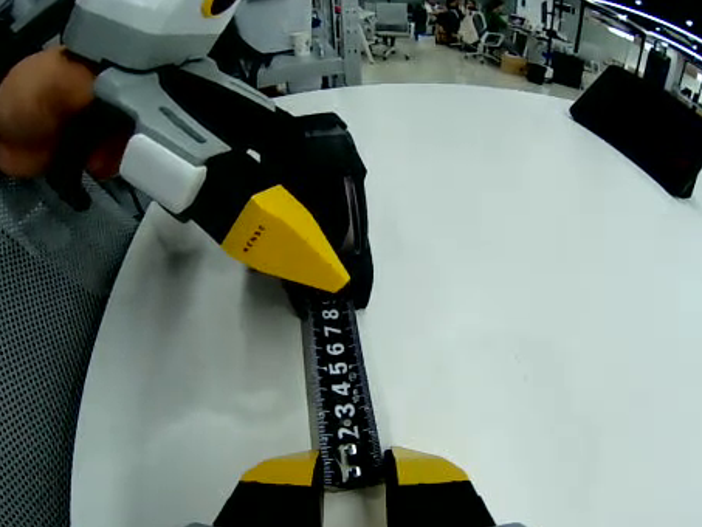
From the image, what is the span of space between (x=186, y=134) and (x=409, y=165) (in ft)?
0.67

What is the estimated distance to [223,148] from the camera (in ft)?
0.39

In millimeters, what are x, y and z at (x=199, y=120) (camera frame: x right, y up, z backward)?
(-65, 64, -123)

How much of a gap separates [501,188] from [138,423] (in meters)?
0.30

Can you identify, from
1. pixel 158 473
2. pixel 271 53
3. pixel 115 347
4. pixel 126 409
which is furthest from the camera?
pixel 271 53

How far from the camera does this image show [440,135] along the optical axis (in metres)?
0.32

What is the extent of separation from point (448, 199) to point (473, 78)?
3632mm

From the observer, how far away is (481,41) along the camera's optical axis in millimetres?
3535

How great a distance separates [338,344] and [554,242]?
0.559 ft

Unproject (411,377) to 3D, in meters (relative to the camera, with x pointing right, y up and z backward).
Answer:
(0.028, -0.052, -0.142)

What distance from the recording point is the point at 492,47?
11.612 ft

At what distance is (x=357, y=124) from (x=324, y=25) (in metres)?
1.27

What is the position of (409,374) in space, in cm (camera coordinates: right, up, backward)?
(2.7, -5.1, -14.4)

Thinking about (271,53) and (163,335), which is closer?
(163,335)

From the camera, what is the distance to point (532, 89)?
293.1 centimetres

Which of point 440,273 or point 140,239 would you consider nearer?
point 440,273

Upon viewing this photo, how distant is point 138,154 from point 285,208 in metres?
0.06

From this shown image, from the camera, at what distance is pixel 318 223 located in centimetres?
14.0

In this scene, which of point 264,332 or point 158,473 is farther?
point 264,332

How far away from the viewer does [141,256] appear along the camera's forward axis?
0.21 metres

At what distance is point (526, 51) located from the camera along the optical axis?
3.30 m

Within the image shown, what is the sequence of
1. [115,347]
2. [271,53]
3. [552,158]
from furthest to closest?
[271,53] > [552,158] > [115,347]

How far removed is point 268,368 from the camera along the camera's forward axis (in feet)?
0.49
